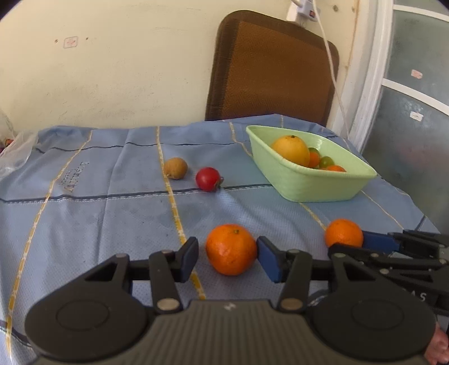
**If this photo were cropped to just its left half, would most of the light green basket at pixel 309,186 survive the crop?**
no

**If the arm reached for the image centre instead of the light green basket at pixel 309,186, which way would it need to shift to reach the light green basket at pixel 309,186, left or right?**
right

